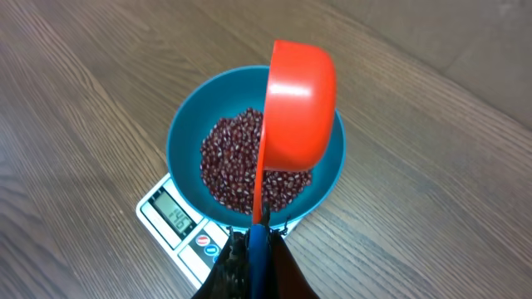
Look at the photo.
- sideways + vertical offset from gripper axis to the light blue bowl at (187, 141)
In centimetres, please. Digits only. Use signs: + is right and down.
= (-8, 4)
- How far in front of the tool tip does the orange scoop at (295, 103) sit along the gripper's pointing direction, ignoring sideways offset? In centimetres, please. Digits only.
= 4
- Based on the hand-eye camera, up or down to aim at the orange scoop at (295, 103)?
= up
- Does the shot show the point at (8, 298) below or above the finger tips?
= Below.
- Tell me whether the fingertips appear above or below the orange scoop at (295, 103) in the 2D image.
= Below.
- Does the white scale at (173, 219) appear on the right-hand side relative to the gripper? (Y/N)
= N.
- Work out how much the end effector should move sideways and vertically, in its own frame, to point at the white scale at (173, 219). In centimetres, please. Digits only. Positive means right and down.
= (-11, 14)
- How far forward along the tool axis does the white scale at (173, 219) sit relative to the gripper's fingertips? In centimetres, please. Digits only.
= 18
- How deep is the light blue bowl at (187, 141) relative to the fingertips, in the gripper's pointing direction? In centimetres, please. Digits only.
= 19
